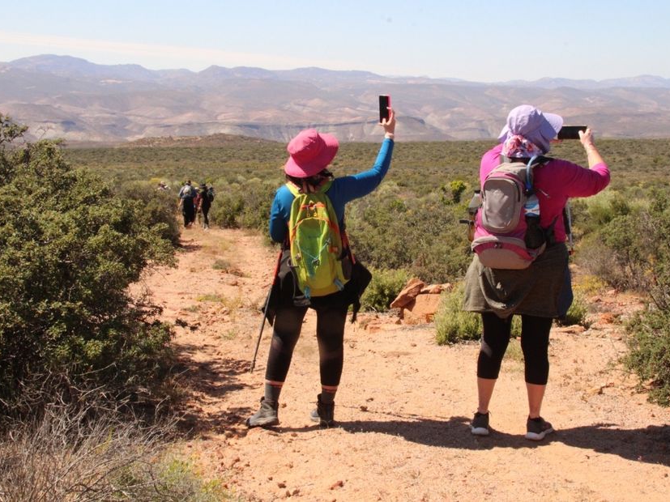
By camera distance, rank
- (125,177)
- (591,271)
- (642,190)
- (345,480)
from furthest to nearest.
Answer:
1. (125,177)
2. (642,190)
3. (591,271)
4. (345,480)

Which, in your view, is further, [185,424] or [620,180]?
[620,180]

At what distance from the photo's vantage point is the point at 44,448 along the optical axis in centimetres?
320

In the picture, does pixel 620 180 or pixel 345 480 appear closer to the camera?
pixel 345 480

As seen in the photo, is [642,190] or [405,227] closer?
[405,227]

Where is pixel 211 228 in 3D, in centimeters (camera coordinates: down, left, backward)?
(-56, 308, -1863)

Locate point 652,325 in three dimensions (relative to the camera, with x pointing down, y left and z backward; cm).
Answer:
(50, -214, -502)

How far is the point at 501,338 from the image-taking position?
4.08 meters

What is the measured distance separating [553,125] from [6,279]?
312 centimetres

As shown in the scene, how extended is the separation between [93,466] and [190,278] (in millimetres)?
7989

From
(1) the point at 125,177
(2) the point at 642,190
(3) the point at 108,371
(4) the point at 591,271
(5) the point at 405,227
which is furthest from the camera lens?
(1) the point at 125,177

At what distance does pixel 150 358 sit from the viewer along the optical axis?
479 centimetres

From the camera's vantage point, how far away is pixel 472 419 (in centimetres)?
460

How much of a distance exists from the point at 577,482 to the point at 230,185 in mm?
28049

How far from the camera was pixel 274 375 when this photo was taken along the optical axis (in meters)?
4.42

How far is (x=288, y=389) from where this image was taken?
5417 mm

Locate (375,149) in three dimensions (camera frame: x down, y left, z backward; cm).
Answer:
(-957, -381, -7014)

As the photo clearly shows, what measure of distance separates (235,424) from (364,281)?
50.1 inches

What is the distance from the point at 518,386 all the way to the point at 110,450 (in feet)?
9.55

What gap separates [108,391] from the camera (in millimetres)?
4278

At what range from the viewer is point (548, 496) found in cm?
345

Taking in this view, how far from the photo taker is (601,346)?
6.01 metres

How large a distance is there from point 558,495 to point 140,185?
16931 mm
